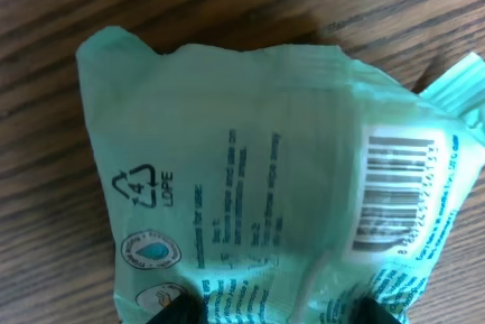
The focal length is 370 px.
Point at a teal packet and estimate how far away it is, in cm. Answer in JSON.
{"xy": [289, 170], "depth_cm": 6.7}
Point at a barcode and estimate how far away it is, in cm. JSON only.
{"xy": [399, 176], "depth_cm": 6.8}
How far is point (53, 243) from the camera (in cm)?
9.6
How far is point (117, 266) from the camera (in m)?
0.08
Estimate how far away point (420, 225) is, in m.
0.07
